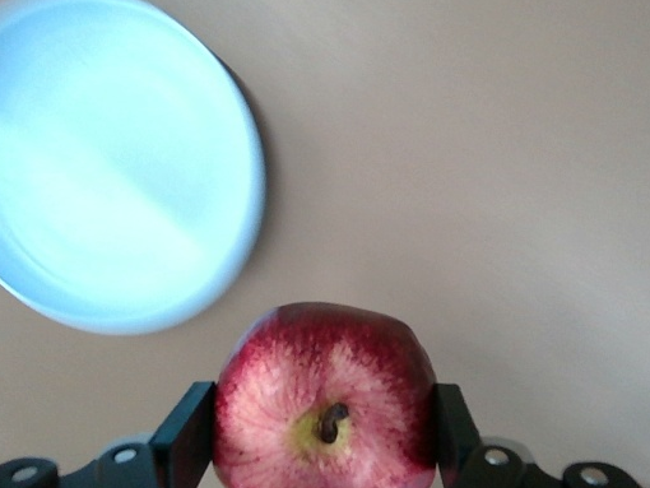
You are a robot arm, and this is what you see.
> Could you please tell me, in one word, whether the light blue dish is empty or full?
Empty
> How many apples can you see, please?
Just one apple
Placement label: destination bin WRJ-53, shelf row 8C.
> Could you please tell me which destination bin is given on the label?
Bin WRJ-53
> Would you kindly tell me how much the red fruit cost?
I'm sorry, but the photo can't show what it cost.
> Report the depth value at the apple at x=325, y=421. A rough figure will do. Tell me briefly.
Approximately 132 mm.
